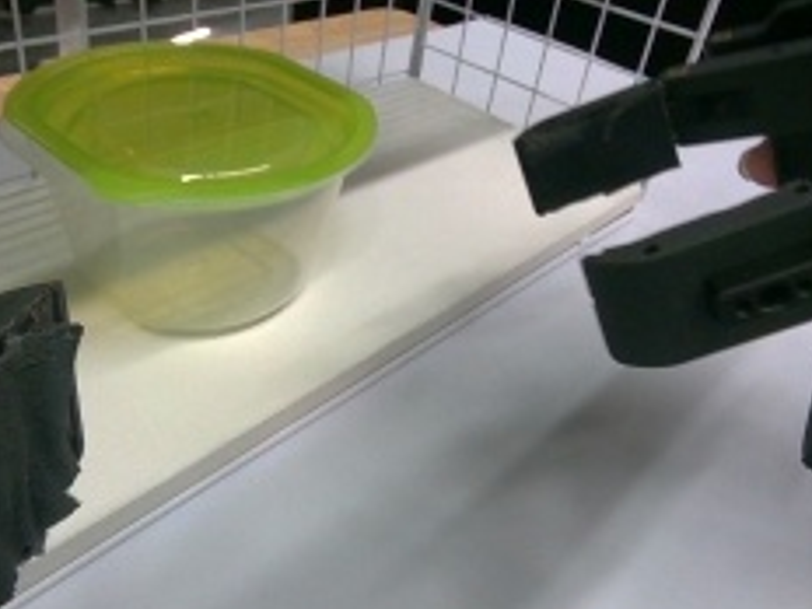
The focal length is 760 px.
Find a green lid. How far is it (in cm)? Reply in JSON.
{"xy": [204, 124], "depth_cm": 25.6}
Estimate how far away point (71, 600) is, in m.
0.18
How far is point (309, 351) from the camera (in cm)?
24.4
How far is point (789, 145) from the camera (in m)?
0.19
